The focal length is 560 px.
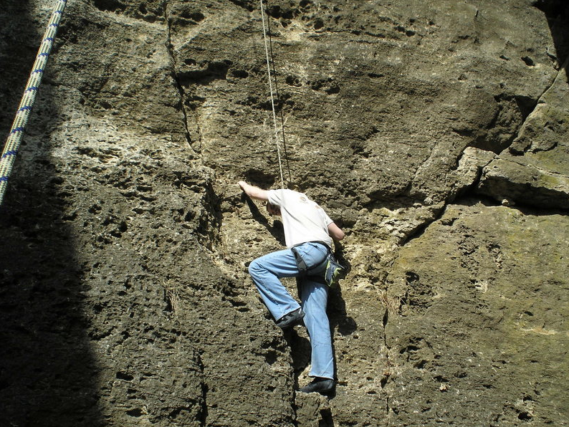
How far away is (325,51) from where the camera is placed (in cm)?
477

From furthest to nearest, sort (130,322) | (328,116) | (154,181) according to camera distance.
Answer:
(328,116)
(154,181)
(130,322)

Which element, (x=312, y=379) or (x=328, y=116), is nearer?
(x=312, y=379)

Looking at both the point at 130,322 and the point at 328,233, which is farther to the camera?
the point at 328,233

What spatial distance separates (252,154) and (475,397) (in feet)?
7.57

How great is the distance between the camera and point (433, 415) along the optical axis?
138 inches

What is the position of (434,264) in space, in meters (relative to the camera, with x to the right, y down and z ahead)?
(1.07, 0.36, 4.04)

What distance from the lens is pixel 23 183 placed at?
3410 mm

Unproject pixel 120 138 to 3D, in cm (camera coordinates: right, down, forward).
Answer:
(-115, -52, 394)

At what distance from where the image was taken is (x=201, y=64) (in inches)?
179

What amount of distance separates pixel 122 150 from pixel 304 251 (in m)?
1.42

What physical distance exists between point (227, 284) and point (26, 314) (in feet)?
3.78

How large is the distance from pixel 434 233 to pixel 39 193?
2736mm

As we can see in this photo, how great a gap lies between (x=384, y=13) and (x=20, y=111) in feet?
10.7

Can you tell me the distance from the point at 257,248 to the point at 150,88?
4.89 ft

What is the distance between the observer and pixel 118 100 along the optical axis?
4.17m

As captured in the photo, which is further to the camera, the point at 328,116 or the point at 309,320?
the point at 328,116

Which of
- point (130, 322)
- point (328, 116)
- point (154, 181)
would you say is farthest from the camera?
point (328, 116)

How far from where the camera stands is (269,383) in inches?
130

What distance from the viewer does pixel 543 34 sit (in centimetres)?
536

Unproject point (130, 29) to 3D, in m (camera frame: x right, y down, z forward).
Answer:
(-1.22, -1.46, 4.47)

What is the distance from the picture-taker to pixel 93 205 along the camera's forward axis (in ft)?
11.4

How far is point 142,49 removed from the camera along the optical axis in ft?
14.5
